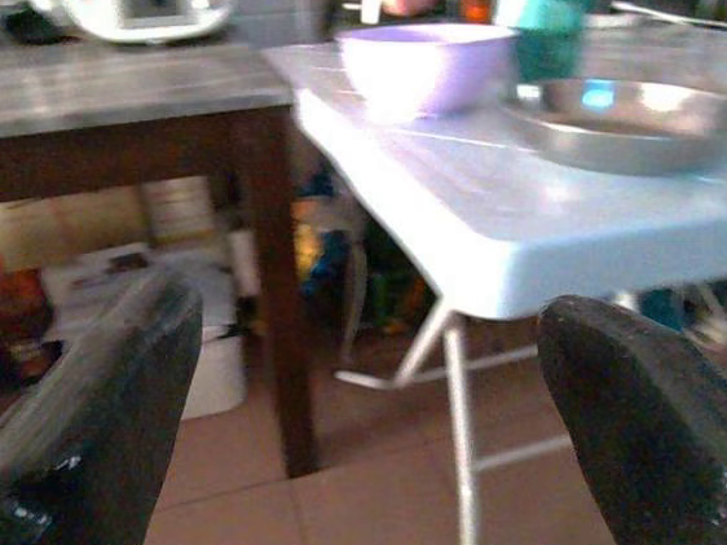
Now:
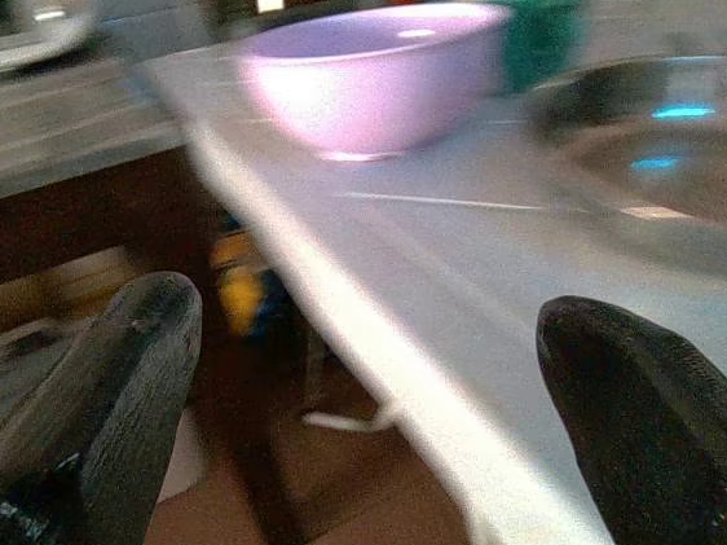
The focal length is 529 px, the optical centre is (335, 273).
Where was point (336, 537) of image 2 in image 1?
[345, 470]
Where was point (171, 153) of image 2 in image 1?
[282, 108]
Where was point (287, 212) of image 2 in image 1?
[356, 136]
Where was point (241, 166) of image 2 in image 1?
[331, 113]
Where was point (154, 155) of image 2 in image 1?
[269, 108]
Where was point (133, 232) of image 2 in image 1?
[243, 161]
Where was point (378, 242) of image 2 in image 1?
[405, 152]
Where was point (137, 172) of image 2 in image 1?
[255, 118]
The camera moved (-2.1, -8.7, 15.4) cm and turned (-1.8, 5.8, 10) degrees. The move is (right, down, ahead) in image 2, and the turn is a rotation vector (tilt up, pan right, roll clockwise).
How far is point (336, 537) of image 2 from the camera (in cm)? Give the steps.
Same point in image 1: (345, 470)
Lens distortion: small
Corrected for the turn = (345, 470) rotated by (1.8, -5.8, -10) degrees = (324, 451)
Parallax in y = 451 - 537 = -86 px
Pixels from centre = 451 - 273 = 178 px
Depth = (focal length × move down - pixels from centre × move ahead) / parallax = (529 × (-8.7) - 178 × 15.4) / (-86) = (-4602.3 - 2741.2) / (-86) = -7343.5 / (-86) = 85.4 cm
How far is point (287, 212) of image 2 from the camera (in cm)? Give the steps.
Same point in image 1: (356, 136)
Lens distortion: small
Corrected for the turn = (356, 136) rotated by (1.8, -5.8, -10) degrees = (277, 121)
Parallax in y = 121 - 212 = -91 px
Pixels from centre = 121 - 273 = -152 px
Depth = (focal length × move down - pixels from centre × move ahead) / parallax = (529 × (-8.7) - (-152) × 15.4) / (-91) = (-4602.3 - (-2340.8)) / (-91) = -2261.5 / (-91) = 24.9 cm
